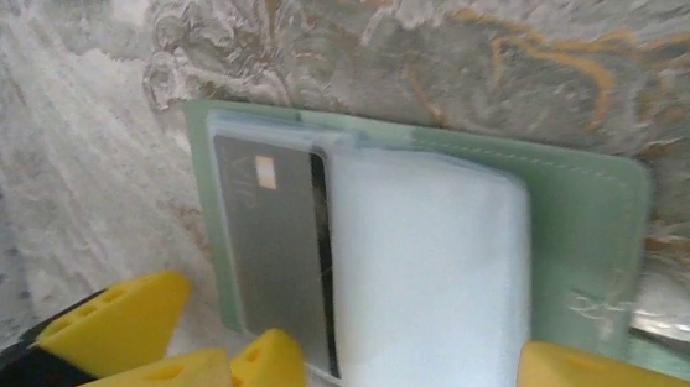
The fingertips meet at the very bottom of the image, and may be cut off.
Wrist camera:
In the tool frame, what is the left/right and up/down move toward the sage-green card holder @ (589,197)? 4.9 cm to the right and 2.3 cm up
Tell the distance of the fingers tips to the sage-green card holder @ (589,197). 6.1 cm
